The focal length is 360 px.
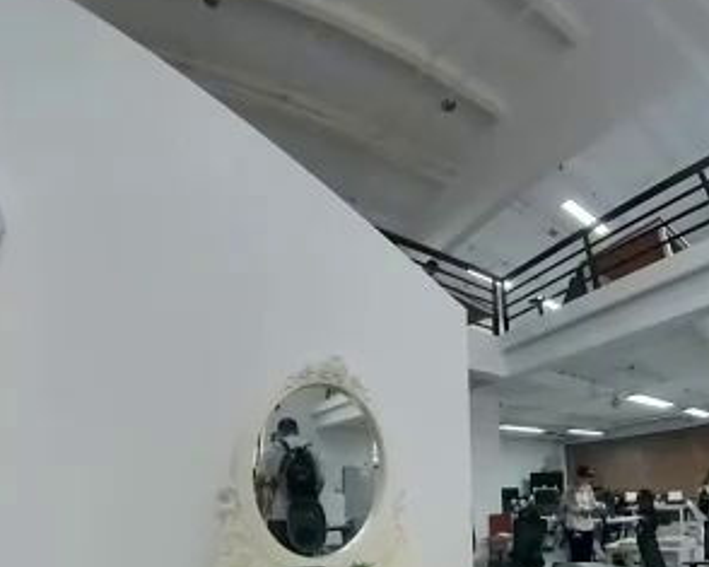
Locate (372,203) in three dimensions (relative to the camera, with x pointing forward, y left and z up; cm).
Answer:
(650.4, -28.7, 137.3)

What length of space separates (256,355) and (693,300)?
287.7 centimetres

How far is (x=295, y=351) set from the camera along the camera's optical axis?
1.28 m

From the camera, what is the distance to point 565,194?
17.130 ft

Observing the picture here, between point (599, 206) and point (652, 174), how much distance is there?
0.98 meters

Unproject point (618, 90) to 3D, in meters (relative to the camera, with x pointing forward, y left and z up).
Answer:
(3.751, -3.033, 2.642)

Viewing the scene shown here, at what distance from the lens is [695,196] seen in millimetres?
2750

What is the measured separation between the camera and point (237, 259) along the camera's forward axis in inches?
53.94

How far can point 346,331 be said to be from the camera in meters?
1.41

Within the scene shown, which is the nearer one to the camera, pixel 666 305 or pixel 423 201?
pixel 666 305

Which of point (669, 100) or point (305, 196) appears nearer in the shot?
point (305, 196)

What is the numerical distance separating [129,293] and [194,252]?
25.7cm

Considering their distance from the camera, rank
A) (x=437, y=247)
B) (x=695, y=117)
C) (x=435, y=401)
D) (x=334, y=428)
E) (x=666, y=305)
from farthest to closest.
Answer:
(x=437, y=247), (x=695, y=117), (x=666, y=305), (x=435, y=401), (x=334, y=428)

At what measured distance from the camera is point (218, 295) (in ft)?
4.20

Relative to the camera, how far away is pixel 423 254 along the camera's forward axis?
4.20 metres

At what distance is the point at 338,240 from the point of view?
161.0cm

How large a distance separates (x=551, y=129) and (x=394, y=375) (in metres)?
4.64

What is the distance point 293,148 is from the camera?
18.768ft

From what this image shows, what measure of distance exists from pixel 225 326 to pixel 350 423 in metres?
0.54

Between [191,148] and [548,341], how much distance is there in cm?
336.2

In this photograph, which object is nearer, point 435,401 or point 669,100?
point 435,401

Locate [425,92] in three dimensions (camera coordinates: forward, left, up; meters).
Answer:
(4.948, -0.853, 2.649)

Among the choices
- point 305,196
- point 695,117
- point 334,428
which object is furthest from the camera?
point 695,117
